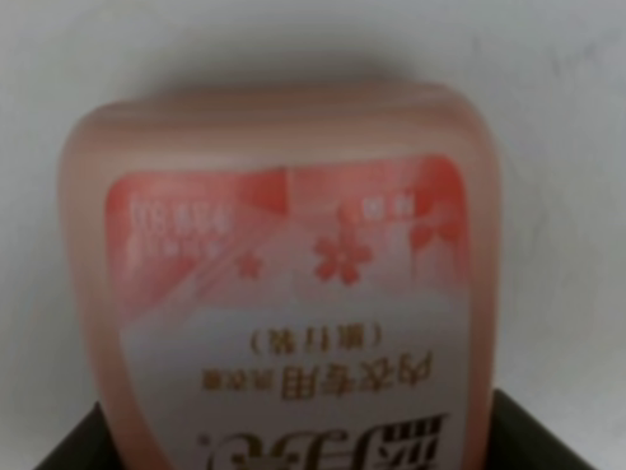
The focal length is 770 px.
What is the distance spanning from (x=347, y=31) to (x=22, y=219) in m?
0.058

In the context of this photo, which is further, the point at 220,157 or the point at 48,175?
the point at 48,175

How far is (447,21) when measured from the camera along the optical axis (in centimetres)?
11.7

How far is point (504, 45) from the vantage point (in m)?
0.119

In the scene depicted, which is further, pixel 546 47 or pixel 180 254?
pixel 546 47

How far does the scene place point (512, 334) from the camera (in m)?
0.135

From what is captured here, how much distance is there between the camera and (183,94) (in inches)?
4.59

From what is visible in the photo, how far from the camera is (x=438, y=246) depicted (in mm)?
88

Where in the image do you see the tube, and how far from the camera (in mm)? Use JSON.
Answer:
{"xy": [283, 298], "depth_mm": 85}

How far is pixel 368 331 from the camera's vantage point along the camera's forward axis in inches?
3.46

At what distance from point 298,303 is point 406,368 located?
0.016 m

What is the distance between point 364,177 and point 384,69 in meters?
0.040

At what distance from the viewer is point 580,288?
0.440 feet

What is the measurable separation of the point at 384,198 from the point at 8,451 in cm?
8.7

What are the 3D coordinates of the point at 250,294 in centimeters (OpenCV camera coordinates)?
(-0.7, 0.7, 8.5)

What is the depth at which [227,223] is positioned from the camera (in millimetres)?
82

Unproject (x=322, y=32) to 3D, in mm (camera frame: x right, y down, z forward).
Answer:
(1, -30, 116)

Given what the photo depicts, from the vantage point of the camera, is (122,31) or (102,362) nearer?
(102,362)
